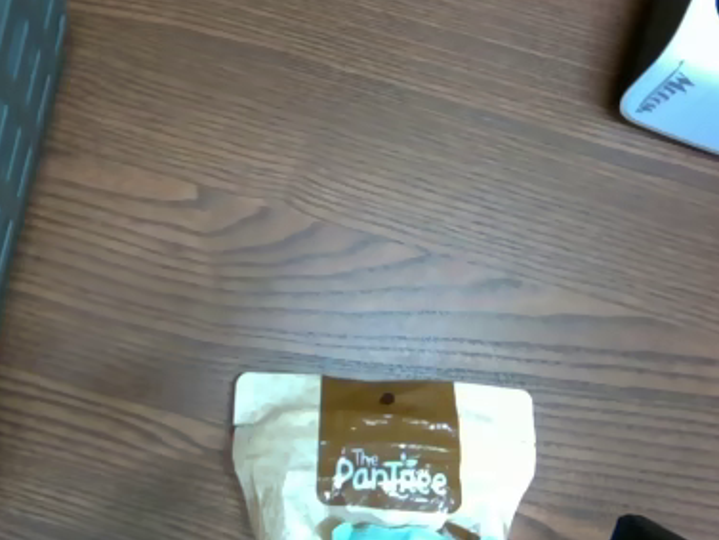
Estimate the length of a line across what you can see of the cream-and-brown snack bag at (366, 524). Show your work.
True size ~ 12.6 cm
Edge pixels: (251, 520), (509, 530)
Size in pixels = sqrt((509 - 251)**2 + (530 - 520)**2) = 258 px
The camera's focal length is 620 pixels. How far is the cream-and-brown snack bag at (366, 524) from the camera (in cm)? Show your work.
Distance = focal length * true size / size in pixels = 620 * 12.6 / 258 = 30.3 cm
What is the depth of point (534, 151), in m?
0.357
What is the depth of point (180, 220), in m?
0.340
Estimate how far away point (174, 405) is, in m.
0.329
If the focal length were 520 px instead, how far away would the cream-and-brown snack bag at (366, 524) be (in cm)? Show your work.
Distance = focal length * true size / size in pixels = 520 * 12.6 / 258 = 25.4 cm
